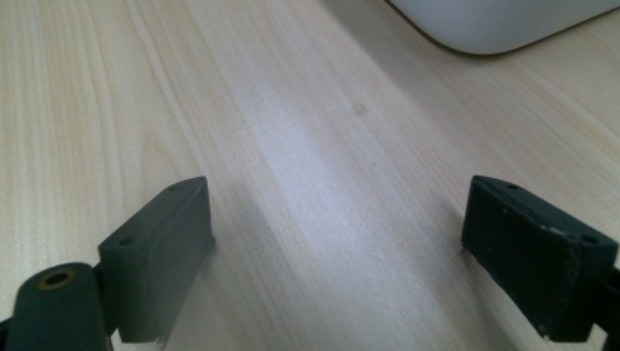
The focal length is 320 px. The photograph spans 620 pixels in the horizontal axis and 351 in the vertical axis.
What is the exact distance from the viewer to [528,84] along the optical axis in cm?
13.0

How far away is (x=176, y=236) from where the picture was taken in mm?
68

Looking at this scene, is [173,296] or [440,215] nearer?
[173,296]

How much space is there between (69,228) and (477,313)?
0.13 meters

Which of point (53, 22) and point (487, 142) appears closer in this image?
point (487, 142)

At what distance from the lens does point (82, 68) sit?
141mm

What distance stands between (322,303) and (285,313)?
0.01m

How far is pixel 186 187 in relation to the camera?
8.0cm

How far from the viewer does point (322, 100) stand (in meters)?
0.13

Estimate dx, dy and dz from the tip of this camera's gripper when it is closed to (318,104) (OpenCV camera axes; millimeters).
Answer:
(-5, -35, 15)

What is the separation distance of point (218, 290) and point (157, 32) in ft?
0.41

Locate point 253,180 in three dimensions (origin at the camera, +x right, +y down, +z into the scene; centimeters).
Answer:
(-2.0, 0.2, 11.1)

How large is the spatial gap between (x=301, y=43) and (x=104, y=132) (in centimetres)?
9.1

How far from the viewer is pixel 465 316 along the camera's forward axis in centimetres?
8.9

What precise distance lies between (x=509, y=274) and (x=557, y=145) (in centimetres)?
7.5

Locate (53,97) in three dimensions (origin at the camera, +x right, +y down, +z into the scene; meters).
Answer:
(-0.108, -0.033, 0.133)

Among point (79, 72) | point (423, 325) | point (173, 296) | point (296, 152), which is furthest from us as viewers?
point (79, 72)

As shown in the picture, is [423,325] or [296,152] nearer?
[423,325]

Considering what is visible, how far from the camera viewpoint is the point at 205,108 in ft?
0.42

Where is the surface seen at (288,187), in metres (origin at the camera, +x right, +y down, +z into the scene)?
(-0.007, 0.004, 0.110)

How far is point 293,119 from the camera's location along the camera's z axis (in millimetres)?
124

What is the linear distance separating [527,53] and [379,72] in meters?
0.07

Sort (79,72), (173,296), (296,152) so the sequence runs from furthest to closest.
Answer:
(79,72)
(296,152)
(173,296)

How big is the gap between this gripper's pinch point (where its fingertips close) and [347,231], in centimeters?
1.6

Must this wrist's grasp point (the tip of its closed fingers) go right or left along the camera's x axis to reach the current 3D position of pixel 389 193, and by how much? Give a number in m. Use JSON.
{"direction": "right", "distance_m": 0.018}

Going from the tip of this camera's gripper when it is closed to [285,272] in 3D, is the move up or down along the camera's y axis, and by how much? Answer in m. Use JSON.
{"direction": "down", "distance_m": 0.023}

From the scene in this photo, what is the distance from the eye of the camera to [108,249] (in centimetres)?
5.6
